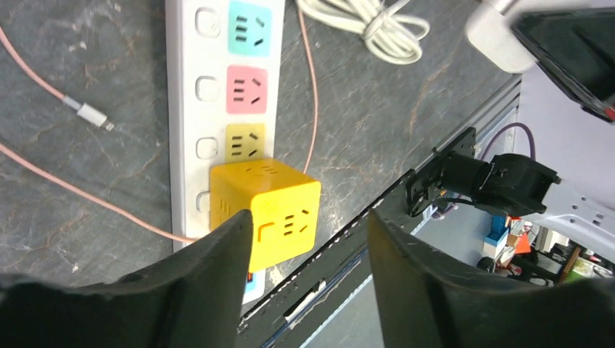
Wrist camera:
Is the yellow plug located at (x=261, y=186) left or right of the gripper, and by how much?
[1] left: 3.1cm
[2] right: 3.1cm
1
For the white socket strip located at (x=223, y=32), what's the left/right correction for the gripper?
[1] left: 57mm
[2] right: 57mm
1
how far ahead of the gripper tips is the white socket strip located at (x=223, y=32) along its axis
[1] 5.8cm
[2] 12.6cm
2
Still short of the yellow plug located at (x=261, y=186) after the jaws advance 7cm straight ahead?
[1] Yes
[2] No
2
